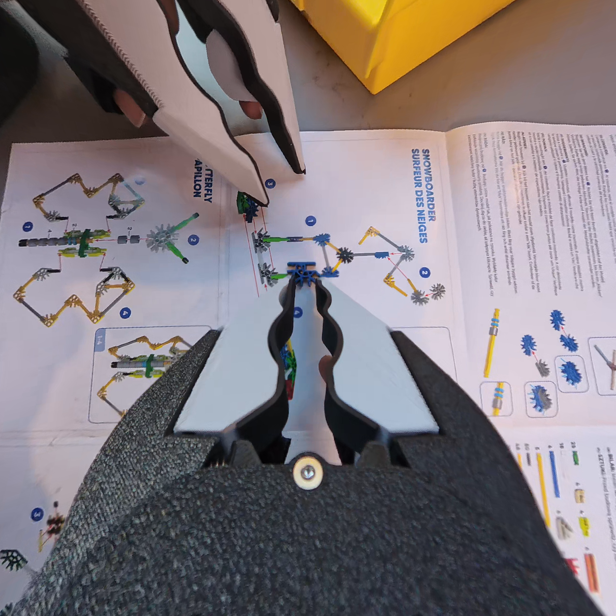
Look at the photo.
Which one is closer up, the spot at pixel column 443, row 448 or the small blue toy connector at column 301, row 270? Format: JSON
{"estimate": "spot at pixel column 443, row 448"}
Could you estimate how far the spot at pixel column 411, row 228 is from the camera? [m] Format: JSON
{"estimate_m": 0.163}
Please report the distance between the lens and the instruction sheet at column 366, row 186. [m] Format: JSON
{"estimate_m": 0.166}
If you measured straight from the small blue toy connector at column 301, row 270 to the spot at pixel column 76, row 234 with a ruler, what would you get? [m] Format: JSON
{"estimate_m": 0.145}
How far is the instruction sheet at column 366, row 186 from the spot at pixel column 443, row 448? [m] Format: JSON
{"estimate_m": 0.153}
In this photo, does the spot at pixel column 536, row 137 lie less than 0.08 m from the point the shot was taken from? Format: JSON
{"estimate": false}
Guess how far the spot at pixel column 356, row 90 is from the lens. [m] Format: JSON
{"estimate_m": 0.176}
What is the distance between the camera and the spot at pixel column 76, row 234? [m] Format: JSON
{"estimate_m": 0.164}
